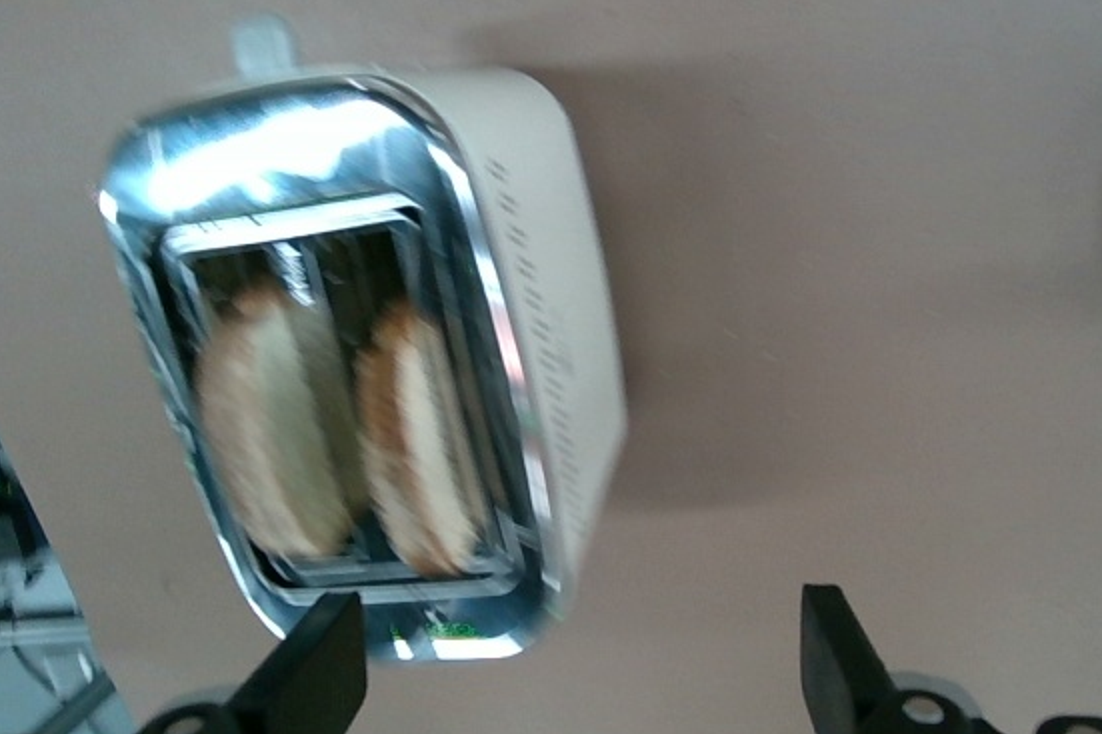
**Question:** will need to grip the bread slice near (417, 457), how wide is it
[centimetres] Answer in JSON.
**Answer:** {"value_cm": 3.8}

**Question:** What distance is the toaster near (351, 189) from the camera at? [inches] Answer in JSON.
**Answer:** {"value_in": 10.6}

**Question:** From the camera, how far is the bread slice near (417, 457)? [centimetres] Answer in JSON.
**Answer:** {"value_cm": 28.2}

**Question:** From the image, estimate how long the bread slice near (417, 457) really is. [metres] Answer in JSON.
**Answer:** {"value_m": 0.108}

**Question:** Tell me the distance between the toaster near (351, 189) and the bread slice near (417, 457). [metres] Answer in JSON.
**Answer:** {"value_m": 0.098}

